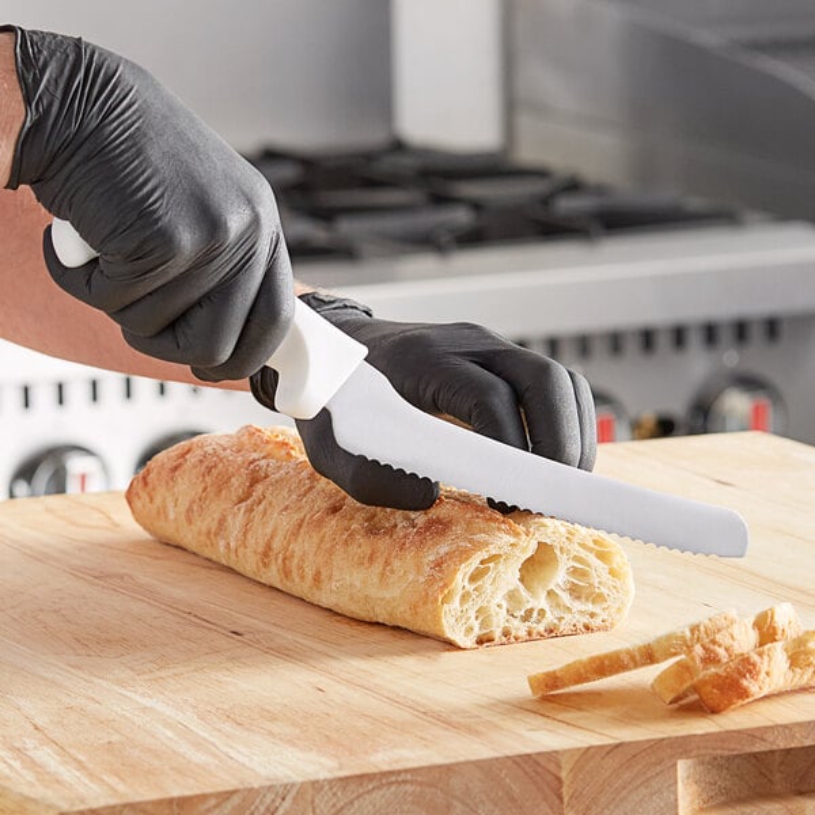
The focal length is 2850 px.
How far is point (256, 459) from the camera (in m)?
1.457
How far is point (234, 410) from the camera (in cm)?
183.0
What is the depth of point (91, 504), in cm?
154.8
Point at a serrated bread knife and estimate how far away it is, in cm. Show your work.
Location: (459, 448)
Endpoints: (57, 253), (742, 552)
Size in pixels = sqrt((742 - 57)**2 + (552 - 253)**2) = 747 px
True size ~ 33.0 cm
Distance = focal length * true size / size in pixels = 2850 * 33.0 / 747 = 125.9 cm
